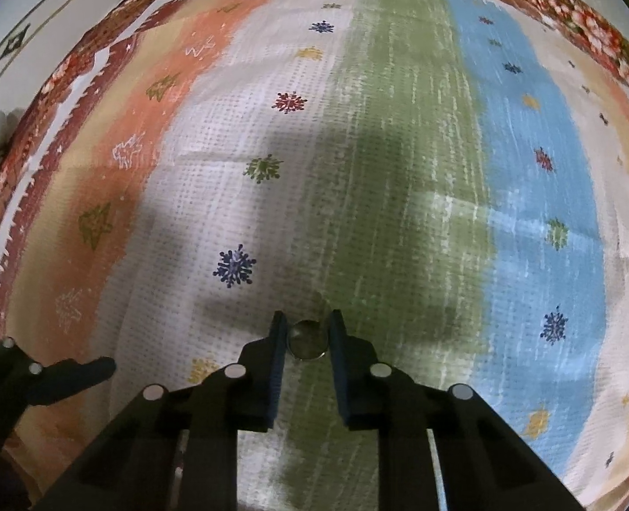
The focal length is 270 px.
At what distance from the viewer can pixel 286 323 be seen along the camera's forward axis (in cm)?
12.4

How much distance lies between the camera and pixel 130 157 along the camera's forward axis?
167 millimetres

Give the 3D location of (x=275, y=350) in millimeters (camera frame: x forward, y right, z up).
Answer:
(92, -14, -34)

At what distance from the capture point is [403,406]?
0.207ft

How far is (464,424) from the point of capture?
5.3 centimetres

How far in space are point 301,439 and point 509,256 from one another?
146 millimetres

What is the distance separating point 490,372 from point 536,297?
0.051 metres

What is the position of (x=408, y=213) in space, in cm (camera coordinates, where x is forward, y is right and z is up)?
(13.4, 4.9, 2.2)

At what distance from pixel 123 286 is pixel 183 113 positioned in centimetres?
13.6

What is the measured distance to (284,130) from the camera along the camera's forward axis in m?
0.155

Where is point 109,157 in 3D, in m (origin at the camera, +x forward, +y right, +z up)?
(0.171, -0.177, 0.086)

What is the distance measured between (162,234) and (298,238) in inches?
3.36

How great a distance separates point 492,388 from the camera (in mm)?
105

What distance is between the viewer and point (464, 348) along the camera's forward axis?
113mm

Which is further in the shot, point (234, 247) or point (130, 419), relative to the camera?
point (234, 247)

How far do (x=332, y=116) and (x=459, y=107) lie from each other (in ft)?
0.305

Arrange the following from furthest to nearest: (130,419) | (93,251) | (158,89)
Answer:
1. (158,89)
2. (93,251)
3. (130,419)

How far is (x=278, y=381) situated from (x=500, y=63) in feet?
1.013

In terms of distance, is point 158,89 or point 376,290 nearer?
point 376,290

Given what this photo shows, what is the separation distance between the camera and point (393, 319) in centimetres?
12.1

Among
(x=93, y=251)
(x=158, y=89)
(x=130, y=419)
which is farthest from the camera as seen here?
(x=158, y=89)

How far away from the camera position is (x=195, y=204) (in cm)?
14.8
